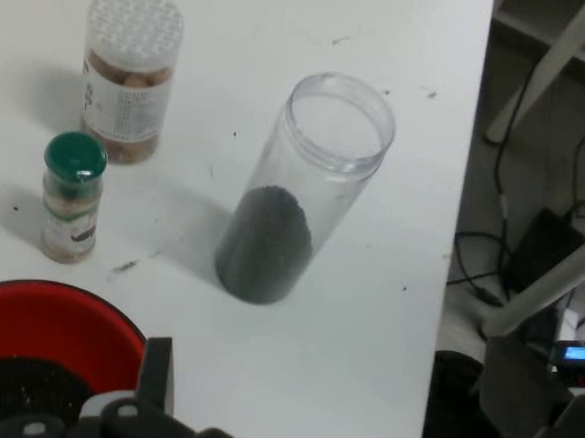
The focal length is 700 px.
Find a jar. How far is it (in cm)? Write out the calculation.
Location: (327, 144)
Edge pixels: (256, 167), (344, 212)
Apparent size = sqrt((344 - 256)**2 + (212 - 167)**2) = 99 px
Actual size ~ 5.9 cm
Depth = focal length * actual size / apparent size = 700 * 5.9 / 99 = 41.7 cm
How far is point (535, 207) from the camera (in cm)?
136.8
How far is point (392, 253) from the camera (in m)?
0.566
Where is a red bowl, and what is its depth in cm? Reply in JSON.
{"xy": [56, 322], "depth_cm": 44.0}
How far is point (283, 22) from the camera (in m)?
0.664
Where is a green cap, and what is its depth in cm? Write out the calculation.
Location: (75, 156)
Edge pixels: (55, 137), (95, 177)
Apparent size = sqrt((95 - 55)**2 + (177 - 137)**2) = 57 px
Actual size ~ 3.5 cm
Depth = focal length * actual size / apparent size = 700 * 3.5 / 57 = 43.0 cm
